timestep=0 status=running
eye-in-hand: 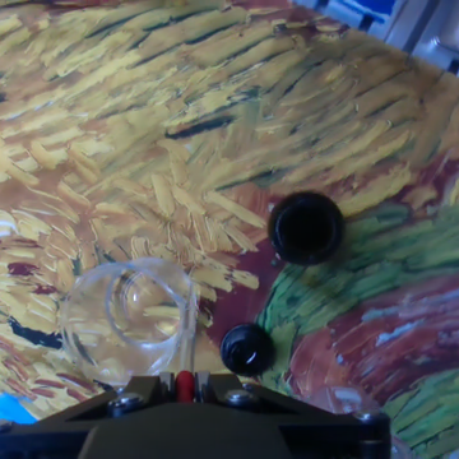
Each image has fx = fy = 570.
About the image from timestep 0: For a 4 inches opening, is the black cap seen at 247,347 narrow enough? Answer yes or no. Yes
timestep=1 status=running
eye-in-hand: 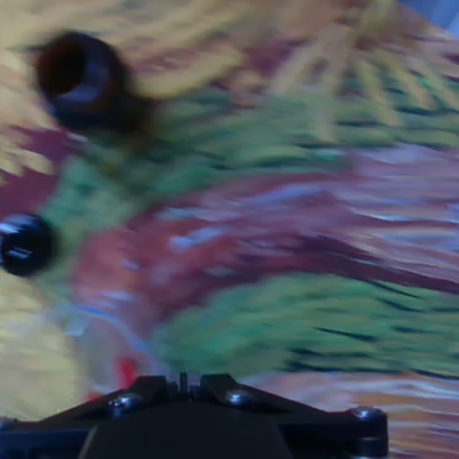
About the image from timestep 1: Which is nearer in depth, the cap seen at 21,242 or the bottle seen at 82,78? The bottle is nearer.
